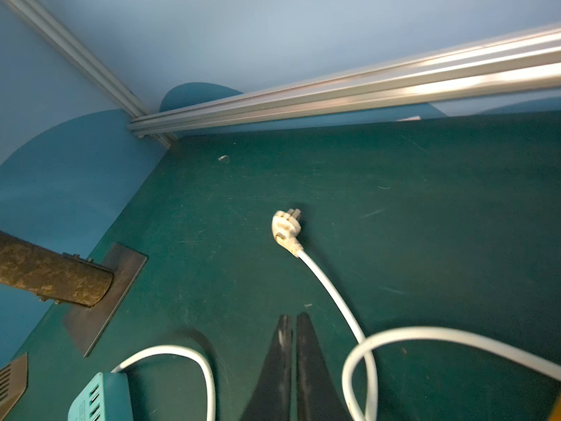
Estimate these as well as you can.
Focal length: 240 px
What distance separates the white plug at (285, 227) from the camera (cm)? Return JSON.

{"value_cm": 27.5}

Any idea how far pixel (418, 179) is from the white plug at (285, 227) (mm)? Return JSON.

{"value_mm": 153}

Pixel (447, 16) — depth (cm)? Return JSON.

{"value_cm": 21.0}

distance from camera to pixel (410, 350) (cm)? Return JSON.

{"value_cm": 18.2}

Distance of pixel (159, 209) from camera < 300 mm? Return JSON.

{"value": false}

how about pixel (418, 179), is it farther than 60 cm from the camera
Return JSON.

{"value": false}

